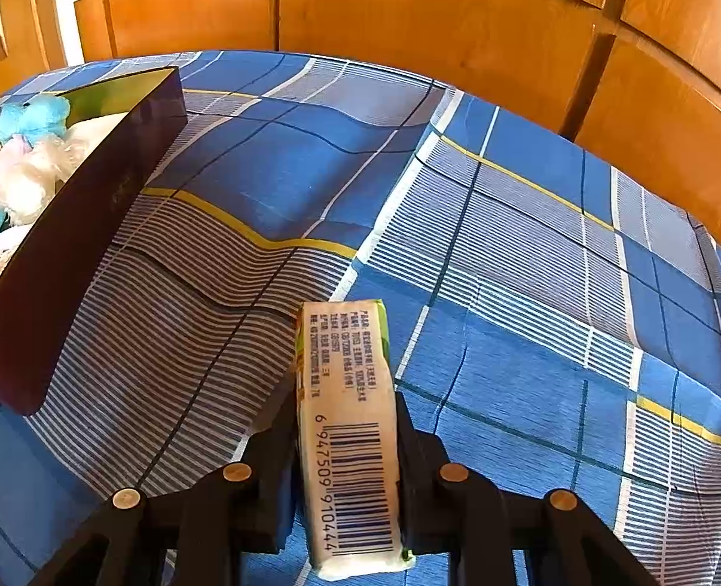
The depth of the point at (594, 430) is 0.146 meters.
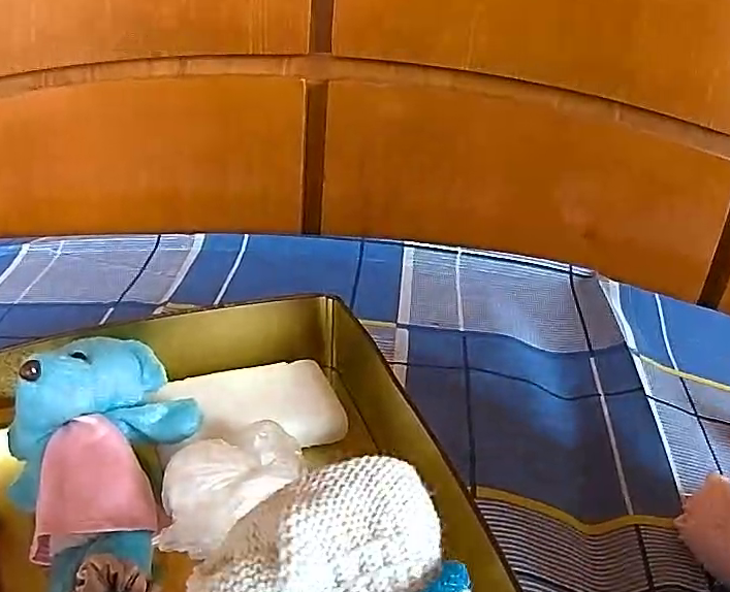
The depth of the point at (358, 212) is 0.565 meters.
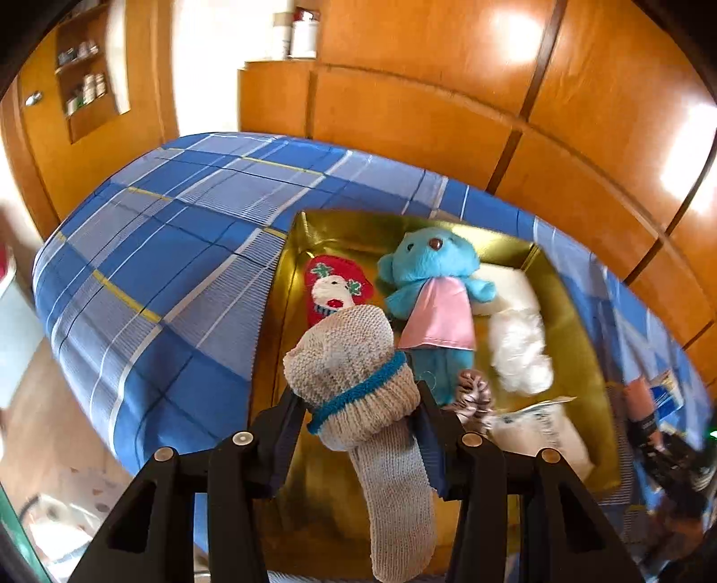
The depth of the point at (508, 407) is 0.193 meters.
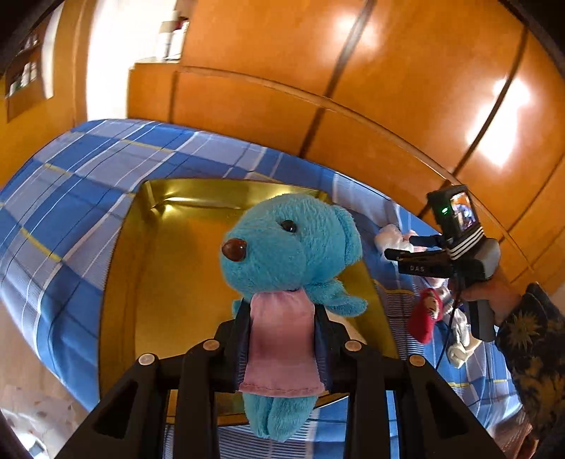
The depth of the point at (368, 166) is 0.481 meters.
